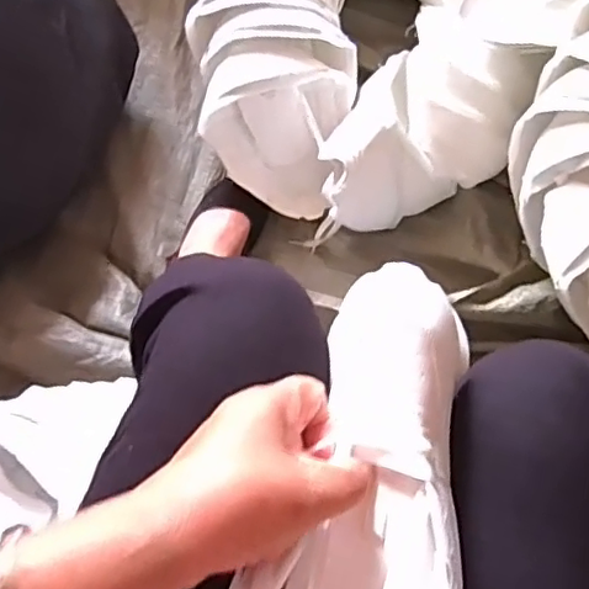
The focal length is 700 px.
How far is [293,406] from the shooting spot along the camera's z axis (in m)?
0.370

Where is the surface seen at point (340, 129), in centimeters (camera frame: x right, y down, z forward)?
(5.8, -20.5, 85.2)

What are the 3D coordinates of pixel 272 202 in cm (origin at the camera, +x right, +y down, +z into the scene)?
(-2.7, -12.2, 91.5)

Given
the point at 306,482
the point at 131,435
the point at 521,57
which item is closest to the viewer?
the point at 306,482

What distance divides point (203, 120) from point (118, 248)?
20.6 centimetres

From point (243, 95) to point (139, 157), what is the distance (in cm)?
18.0

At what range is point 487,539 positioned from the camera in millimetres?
386

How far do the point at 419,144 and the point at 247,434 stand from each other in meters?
0.584

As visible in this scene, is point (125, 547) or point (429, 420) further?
point (429, 420)

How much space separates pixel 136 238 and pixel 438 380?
0.623 m

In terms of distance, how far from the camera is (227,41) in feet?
2.939

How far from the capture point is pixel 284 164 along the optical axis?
90.9 cm

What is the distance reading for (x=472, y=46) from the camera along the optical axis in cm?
81.5

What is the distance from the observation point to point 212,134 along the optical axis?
872 millimetres

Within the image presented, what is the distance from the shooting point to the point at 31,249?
917mm

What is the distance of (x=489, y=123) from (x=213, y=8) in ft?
1.283

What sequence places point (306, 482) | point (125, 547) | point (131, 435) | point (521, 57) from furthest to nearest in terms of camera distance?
point (521, 57) > point (131, 435) > point (306, 482) > point (125, 547)

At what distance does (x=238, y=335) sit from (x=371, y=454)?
0.105 m

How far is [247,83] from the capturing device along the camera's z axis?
87.0cm

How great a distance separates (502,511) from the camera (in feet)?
1.271

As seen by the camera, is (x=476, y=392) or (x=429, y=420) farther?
(x=476, y=392)

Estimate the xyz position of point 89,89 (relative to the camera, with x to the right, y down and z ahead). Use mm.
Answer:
(-252, -255, 861)

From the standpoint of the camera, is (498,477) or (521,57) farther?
(521,57)
